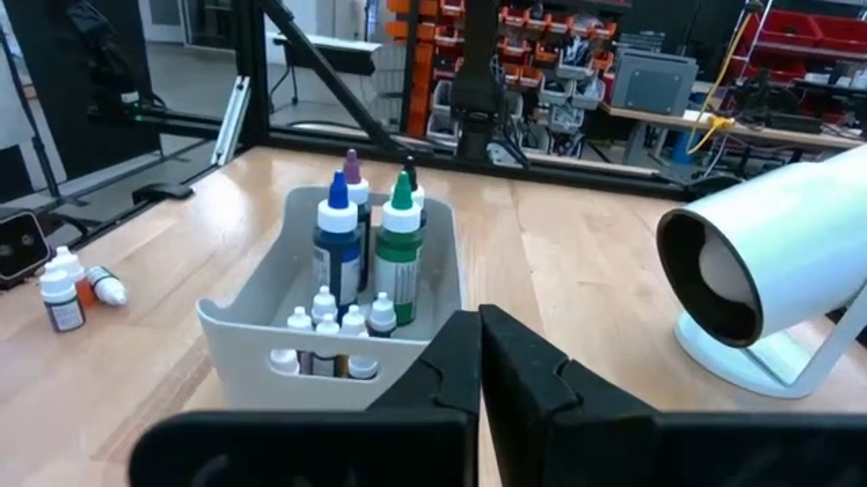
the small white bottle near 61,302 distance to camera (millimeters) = 293
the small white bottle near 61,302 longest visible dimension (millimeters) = 48
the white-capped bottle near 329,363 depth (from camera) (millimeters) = 223
